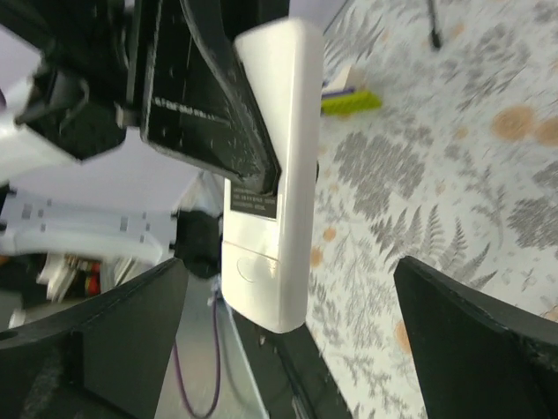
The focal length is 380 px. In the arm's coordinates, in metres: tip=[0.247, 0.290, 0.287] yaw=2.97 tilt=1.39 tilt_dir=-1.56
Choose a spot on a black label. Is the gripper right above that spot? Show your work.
Black label: pixel (251, 203)
Going straight down, the gripper lands at: (522, 333)
Error right in the image: about -0.020 m
Error up in the image: about 0.032 m
Image right, in the arm's axes = (cos(yaw), sin(yaw)) = (cos(2.97), sin(2.97)) = (-0.985, 0.171)
Image up, in the arm's axes = (-sin(yaw), cos(yaw)) = (-0.171, -0.985)
Move = error right * image right + error up * image up = -0.020 * (-0.985, 0.171) + 0.032 * (-0.171, -0.985) = (0.014, -0.035) m
New position = tip + move = (0.247, 0.290) + (0.014, -0.035) = (0.261, 0.255) m
Distance to move = sqrt(0.014^2 + (-0.035)^2) = 0.038 m
Lined up (within 0.02 m)? 0.038 >= 0.02, so no
